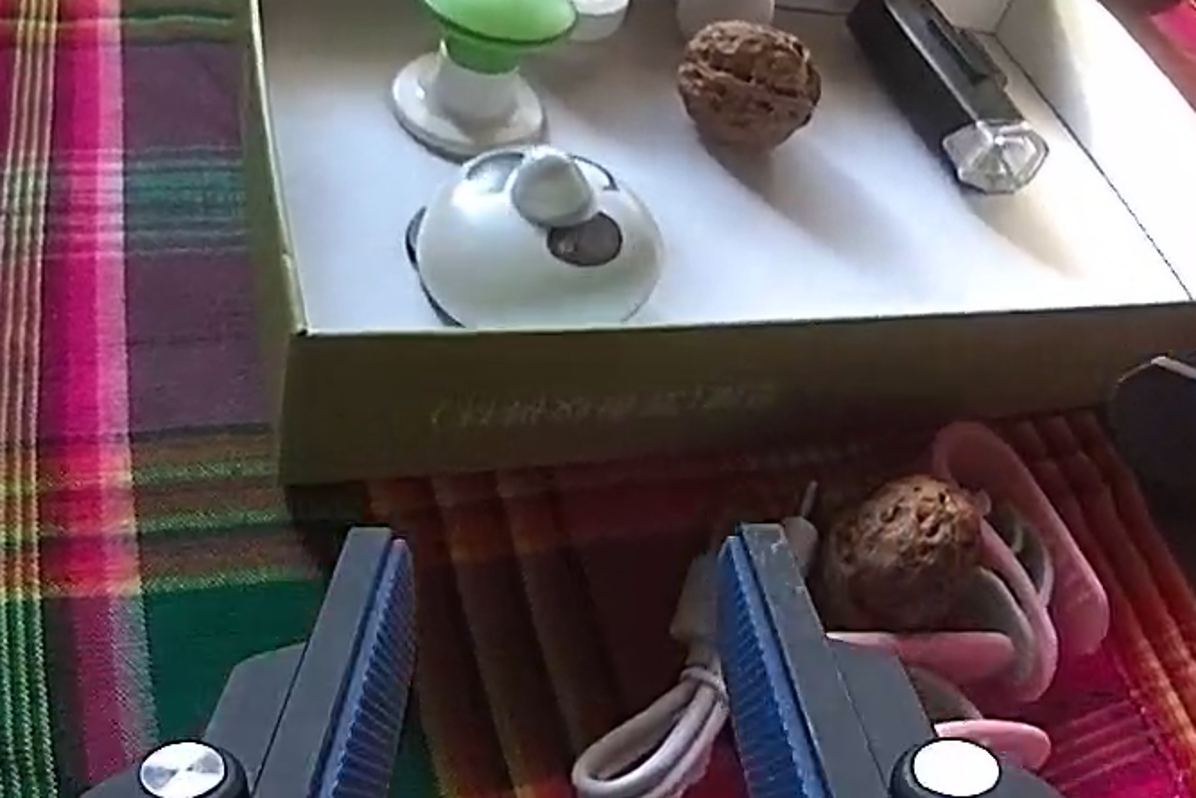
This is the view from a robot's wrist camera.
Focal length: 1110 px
- the walnut located at (746, 83) width, estimated: 3.3cm
- the green knob observed depth: 21.3cm
